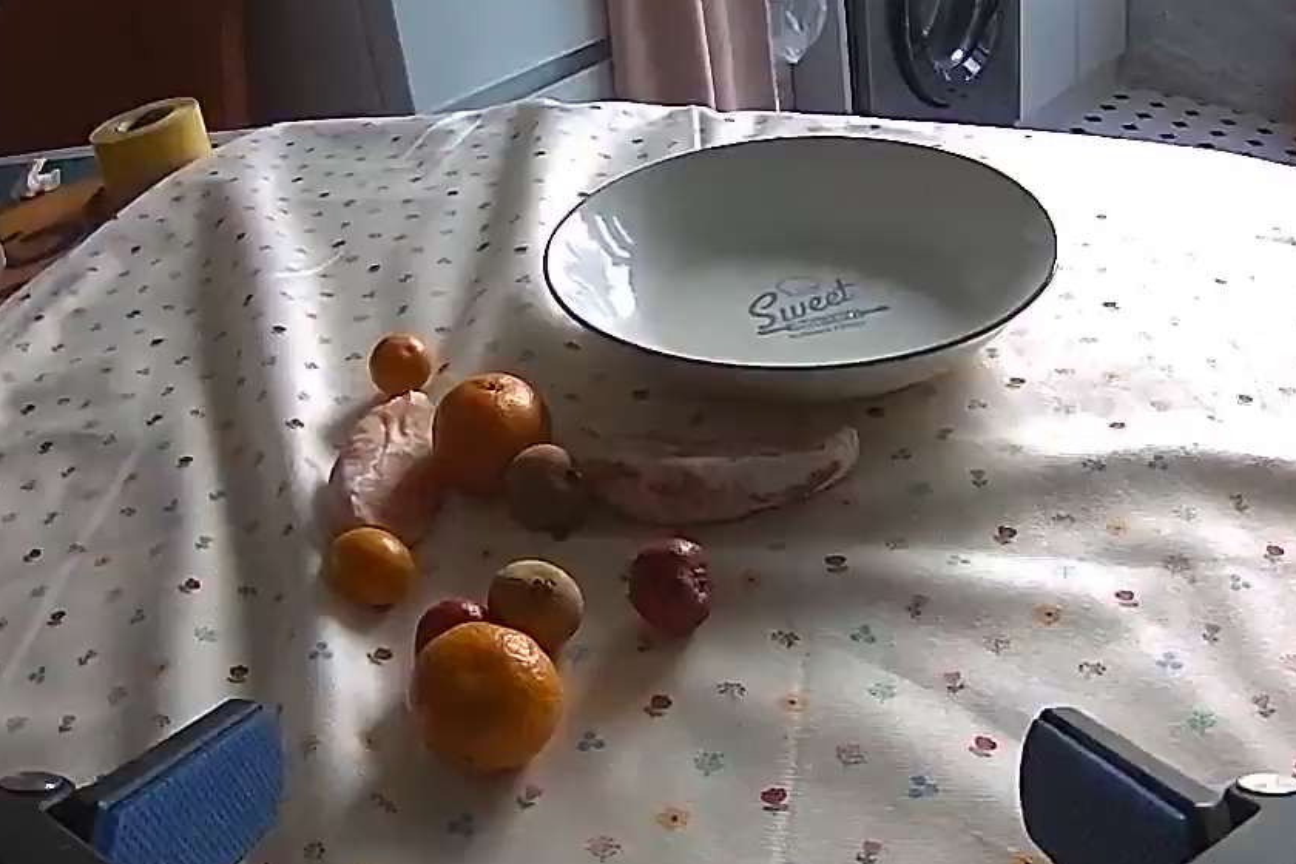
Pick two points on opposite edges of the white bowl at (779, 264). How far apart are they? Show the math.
Physical size ≈ 19.7 cm
Edges: (545, 267), (1053, 267)
Apparent size = 1053 - 545 = 508 px
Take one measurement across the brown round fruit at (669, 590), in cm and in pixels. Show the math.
Physical size ≈ 2.7 cm
Edges: (669, 539), (669, 634)
Apparent size = 634 - 539 = 95 px
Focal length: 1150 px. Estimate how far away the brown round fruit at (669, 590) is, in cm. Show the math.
Distance = focal length · physical size / apparent size = 1150 · 2.7 / 95 = 32.7 cm
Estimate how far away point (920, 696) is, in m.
0.298
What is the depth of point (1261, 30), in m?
2.356
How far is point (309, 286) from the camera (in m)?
0.541
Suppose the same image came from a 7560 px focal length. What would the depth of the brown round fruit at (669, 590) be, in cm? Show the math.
Distance = focal length · physical size / apparent size = 7560 · 2.7 / 95 = 214.9 cm
